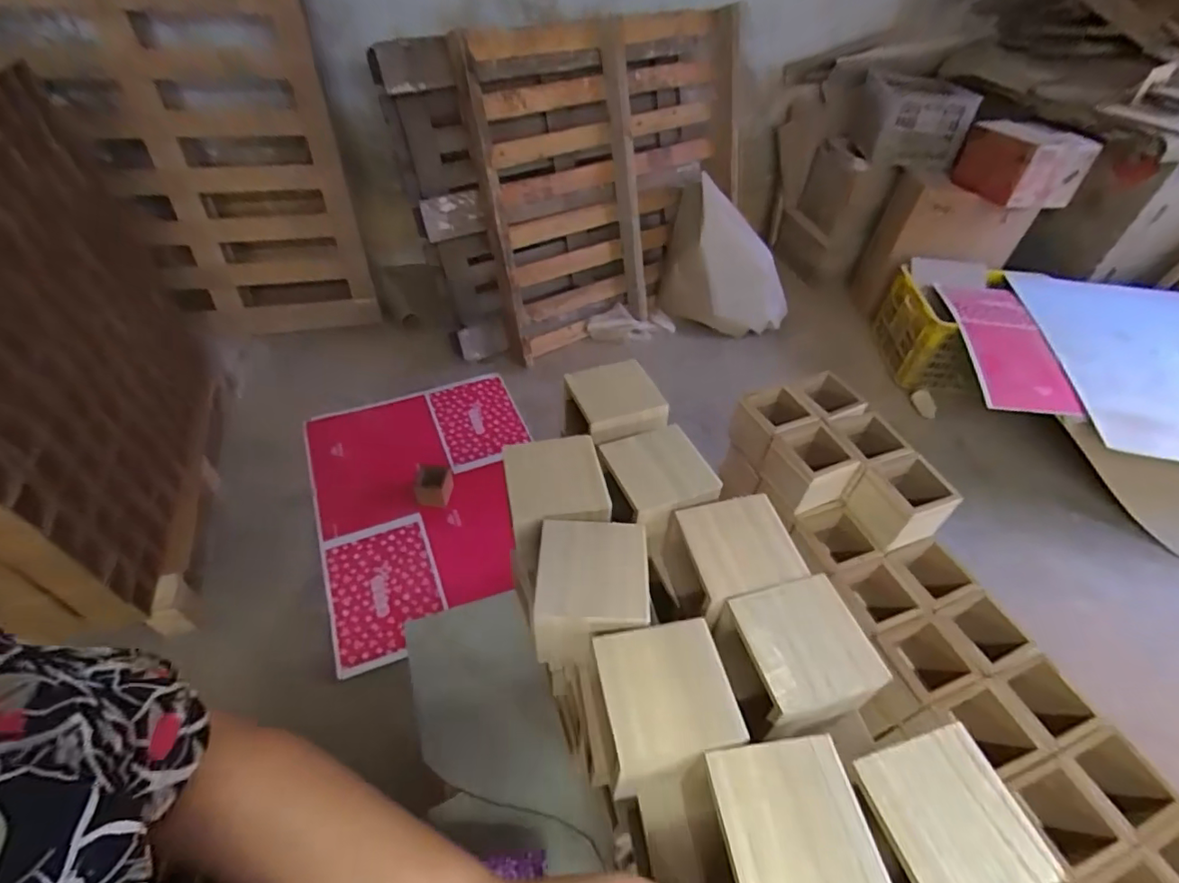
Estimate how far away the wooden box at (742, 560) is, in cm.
50.0
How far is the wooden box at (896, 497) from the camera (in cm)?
81.2
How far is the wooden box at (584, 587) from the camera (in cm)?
47.6
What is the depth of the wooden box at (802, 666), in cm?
44.2
